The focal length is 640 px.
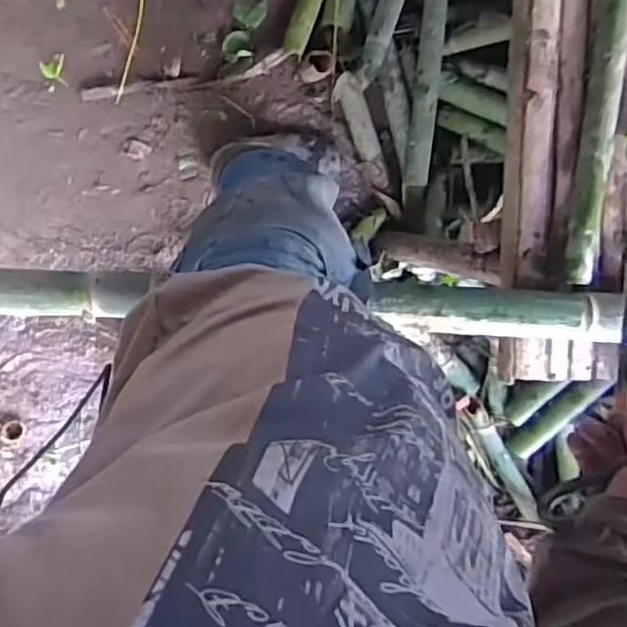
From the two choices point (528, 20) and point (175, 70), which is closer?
point (528, 20)

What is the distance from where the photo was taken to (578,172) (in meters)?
0.888

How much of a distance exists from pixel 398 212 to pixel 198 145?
1.443 feet

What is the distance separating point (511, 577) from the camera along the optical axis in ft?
1.364

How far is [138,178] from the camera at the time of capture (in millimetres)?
1278

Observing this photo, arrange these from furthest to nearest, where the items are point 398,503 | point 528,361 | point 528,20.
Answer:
point 528,361
point 528,20
point 398,503

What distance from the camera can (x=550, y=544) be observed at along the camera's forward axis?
0.560 meters

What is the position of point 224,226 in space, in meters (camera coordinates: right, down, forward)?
(-0.087, -0.083, 0.588)

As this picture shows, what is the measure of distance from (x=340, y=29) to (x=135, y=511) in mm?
1195

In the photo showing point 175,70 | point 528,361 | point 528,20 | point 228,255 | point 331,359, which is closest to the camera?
point 331,359

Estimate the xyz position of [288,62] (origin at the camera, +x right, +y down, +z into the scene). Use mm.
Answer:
(-60, -520, 1290)

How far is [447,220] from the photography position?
135.7 cm

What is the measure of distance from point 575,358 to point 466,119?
2.023 ft

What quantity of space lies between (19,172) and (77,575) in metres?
1.157

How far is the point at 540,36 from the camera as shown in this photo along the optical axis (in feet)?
2.781

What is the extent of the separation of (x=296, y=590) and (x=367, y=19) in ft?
4.070

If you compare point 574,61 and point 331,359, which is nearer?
point 331,359

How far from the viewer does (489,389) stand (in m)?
1.441

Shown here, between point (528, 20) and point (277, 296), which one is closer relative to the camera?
point (277, 296)

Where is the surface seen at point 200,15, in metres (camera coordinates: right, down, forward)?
(-0.233, -0.607, 1.231)

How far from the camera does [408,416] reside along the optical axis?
41.2cm

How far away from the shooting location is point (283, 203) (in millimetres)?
627

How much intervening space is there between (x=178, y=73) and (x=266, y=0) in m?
0.229
